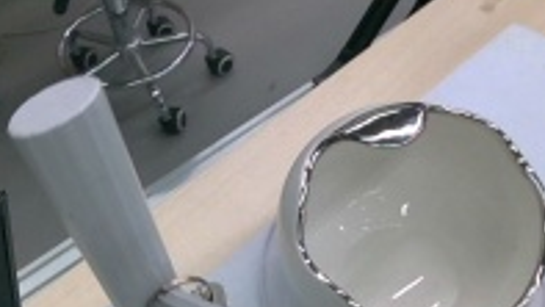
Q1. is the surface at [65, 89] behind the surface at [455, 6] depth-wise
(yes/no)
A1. No

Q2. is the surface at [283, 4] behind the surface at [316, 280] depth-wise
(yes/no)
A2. Yes

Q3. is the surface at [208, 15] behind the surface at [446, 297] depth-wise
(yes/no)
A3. Yes

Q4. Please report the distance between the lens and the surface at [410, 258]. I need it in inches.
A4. About 14.2 inches

